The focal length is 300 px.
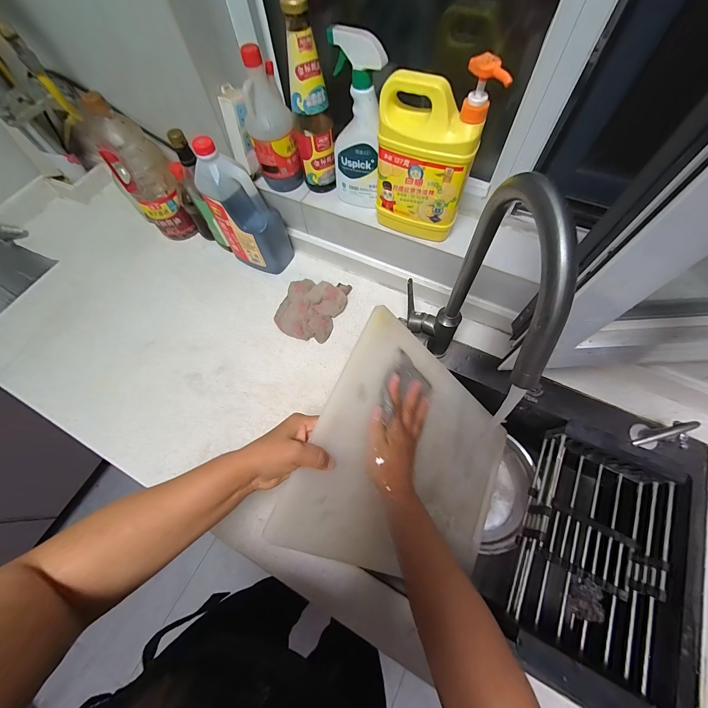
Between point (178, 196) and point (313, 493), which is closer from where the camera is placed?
point (313, 493)

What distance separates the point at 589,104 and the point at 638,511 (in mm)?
678

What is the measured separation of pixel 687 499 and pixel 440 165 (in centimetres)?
66.5

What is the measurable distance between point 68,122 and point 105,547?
1129 millimetres

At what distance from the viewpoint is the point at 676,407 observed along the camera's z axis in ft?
1.789

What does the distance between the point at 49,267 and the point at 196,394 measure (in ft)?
1.934

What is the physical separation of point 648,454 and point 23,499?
170.0 centimetres

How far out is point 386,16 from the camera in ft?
1.588

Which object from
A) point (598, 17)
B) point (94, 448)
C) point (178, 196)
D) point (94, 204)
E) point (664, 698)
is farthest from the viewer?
point (94, 204)

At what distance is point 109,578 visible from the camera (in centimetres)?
26.4

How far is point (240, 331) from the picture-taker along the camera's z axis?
0.638m

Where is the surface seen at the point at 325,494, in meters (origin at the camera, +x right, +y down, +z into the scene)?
(-0.035, 0.167, 0.357)

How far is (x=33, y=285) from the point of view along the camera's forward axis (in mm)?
741

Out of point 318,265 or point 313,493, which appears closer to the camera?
point 313,493

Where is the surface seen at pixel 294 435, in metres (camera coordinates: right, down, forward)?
(-0.068, 0.093, 0.344)

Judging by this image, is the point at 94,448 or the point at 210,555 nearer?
the point at 94,448

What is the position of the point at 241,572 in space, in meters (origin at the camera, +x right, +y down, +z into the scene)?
(-0.434, 0.839, 1.150)

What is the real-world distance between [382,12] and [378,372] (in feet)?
1.917

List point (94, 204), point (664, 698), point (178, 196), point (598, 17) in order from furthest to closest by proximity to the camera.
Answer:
point (94, 204)
point (178, 196)
point (664, 698)
point (598, 17)

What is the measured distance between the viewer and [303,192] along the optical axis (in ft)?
2.063

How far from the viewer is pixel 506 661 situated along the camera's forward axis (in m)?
0.255

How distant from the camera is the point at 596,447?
543 millimetres

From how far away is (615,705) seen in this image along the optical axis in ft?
1.304
